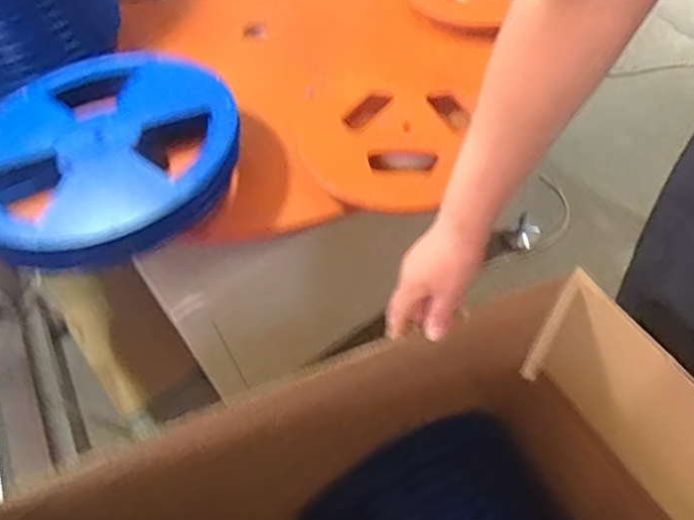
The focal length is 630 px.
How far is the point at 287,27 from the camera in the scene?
1.03 m

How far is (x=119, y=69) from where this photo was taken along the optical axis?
2.787 ft

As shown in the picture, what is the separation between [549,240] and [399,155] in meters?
0.66

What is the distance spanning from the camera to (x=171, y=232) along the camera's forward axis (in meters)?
0.71

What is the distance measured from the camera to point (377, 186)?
73.5cm

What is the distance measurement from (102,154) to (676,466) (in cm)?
68.5

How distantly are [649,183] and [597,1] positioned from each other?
4.506ft

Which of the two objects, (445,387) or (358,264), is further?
(358,264)

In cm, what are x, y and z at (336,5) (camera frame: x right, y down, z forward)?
(-1.9, -44.0, 106.6)

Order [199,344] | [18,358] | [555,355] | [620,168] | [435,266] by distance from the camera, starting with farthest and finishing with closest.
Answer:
[620,168], [18,358], [199,344], [555,355], [435,266]

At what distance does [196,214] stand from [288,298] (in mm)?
205

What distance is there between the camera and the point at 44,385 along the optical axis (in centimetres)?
120.1

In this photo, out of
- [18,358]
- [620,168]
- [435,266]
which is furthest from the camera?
[620,168]

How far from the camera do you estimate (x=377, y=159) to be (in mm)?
759

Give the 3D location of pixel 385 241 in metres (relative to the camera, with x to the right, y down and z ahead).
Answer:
(0.056, -0.027, 0.898)

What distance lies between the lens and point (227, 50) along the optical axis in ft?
3.35

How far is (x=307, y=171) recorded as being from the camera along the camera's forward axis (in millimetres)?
747

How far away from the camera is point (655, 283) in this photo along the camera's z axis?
2.042 feet

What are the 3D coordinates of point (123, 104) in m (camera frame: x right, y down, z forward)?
(-0.272, -0.192, 0.790)

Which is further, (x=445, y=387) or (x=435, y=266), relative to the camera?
(x=445, y=387)

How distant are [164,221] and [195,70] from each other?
236 millimetres

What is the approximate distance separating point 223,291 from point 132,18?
54.0 centimetres

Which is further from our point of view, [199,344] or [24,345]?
[24,345]
